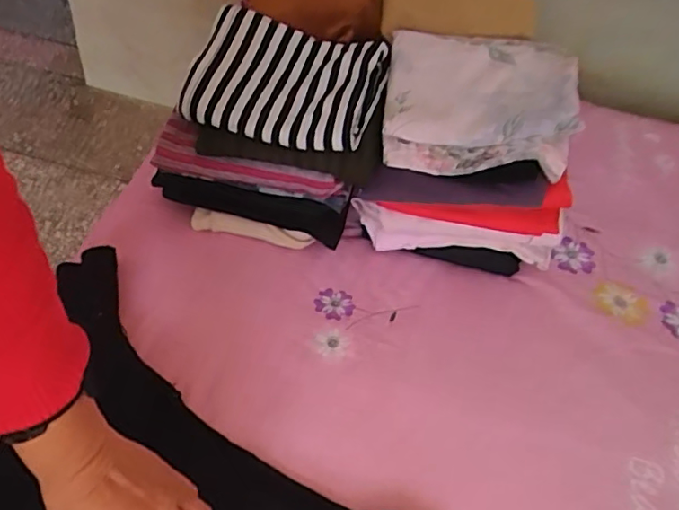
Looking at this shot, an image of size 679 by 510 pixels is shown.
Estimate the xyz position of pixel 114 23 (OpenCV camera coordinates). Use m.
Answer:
(-0.564, -0.580, 1.477)

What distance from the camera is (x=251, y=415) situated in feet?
1.93

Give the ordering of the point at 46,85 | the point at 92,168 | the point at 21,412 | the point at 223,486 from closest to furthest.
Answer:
the point at 21,412 < the point at 223,486 < the point at 92,168 < the point at 46,85

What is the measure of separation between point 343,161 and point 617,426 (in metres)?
0.40

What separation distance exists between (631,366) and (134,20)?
134.0 cm

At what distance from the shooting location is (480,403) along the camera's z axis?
2.039 feet

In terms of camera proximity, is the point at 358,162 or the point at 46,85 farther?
the point at 46,85

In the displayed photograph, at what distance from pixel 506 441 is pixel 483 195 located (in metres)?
0.26

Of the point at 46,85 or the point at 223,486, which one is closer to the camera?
the point at 223,486

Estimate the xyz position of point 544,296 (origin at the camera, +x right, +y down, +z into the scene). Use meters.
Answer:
(0.248, 0.050, 0.711)

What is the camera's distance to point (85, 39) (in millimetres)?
1539

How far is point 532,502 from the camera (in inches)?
22.00

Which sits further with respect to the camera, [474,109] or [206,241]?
[206,241]

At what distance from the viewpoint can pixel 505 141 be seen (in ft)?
2.01

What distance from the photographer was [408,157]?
0.64 metres

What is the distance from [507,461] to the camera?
0.58m

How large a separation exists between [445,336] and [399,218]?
0.15 metres

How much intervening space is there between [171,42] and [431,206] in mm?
1049

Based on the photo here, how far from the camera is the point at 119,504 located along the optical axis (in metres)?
0.41

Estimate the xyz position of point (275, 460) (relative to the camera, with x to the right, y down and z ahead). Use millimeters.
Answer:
(-62, 198, 568)

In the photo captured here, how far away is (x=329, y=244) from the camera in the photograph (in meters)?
0.71

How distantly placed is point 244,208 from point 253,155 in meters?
0.07

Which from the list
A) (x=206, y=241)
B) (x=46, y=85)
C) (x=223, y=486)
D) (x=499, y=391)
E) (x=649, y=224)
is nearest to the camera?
(x=223, y=486)
